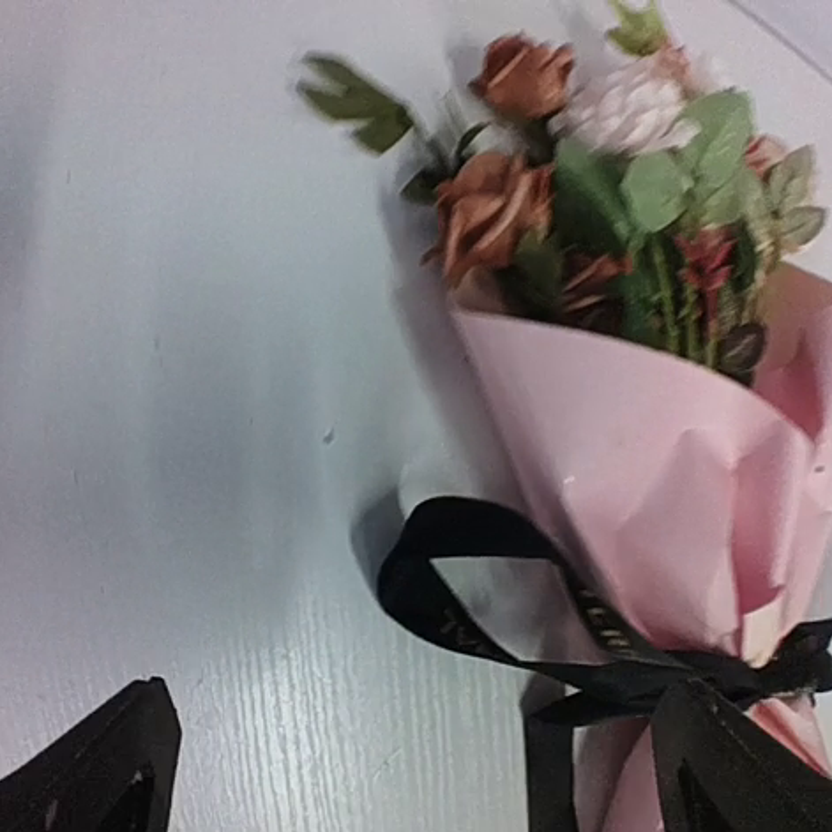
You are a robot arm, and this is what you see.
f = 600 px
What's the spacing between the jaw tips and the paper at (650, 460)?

5.2 in

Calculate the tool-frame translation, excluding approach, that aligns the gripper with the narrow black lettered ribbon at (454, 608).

right 0.4 in; down 2.3 in

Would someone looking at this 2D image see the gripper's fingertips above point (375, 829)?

yes

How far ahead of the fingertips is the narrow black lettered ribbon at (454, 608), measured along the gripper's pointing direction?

3.4 in

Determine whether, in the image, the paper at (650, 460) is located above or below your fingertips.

above

